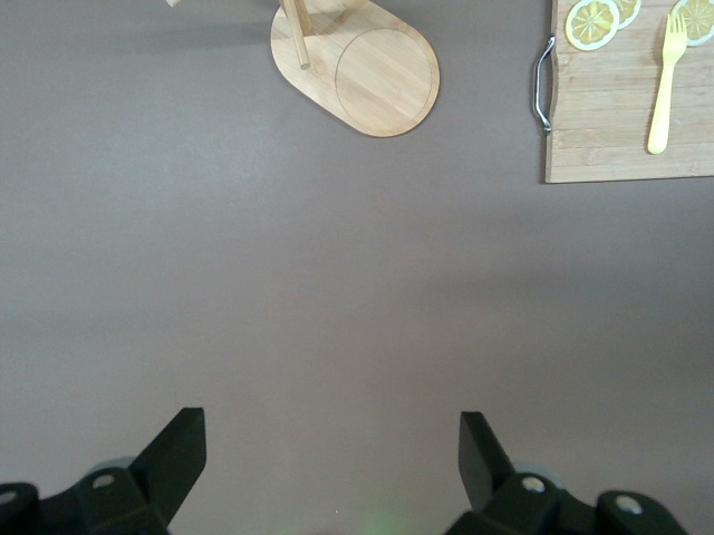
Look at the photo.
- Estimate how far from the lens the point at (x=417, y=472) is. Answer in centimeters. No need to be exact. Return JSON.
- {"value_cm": 66}
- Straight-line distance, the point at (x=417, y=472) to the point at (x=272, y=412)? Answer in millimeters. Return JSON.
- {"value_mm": 238}
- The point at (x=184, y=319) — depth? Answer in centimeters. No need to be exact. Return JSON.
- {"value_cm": 60}
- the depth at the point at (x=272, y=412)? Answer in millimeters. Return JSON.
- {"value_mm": 634}
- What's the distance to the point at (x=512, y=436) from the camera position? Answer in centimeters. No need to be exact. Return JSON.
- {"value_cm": 64}
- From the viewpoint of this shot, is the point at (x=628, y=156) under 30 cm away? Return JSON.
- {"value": false}
